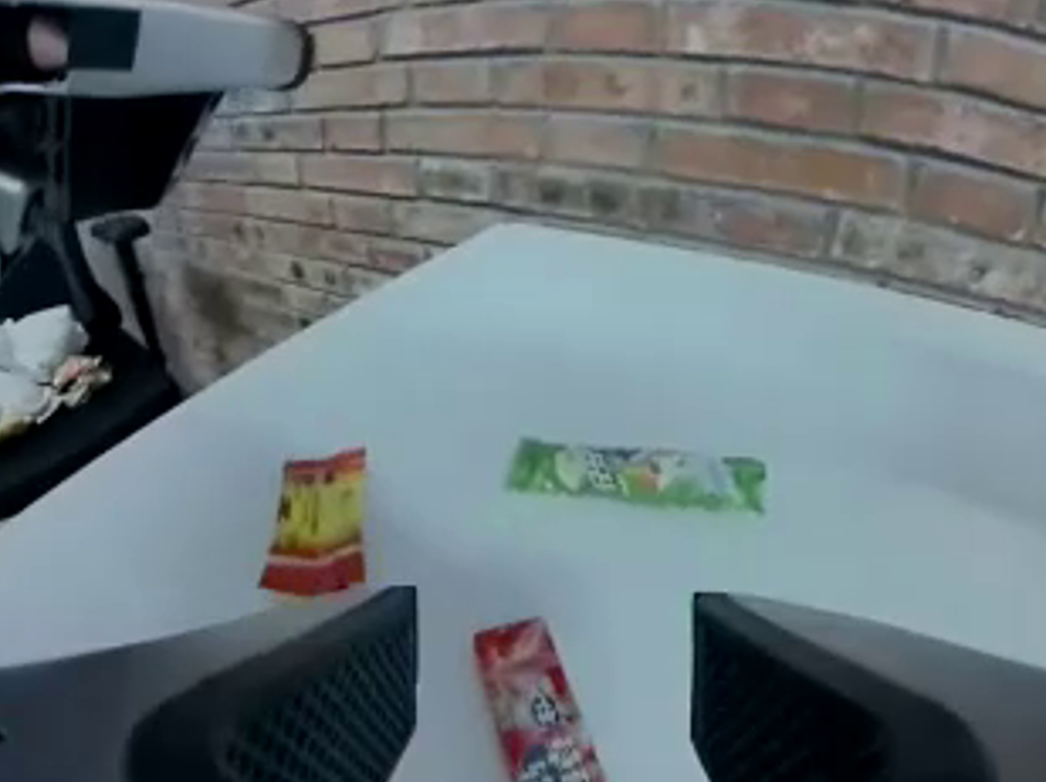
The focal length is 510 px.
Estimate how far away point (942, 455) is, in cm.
25.1
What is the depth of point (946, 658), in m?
0.054
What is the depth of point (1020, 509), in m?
0.210
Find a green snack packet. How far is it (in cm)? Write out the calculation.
Position in the image: (577, 472)
Edges: (512, 467), (762, 486)
Size in pixels = √((762 - 512)² + (486 - 467)²) = 251 px
True size ≈ 11.4 cm
Depth = focal length · true size / size in pixels = 510 · 11.4 / 251 = 23.2 cm
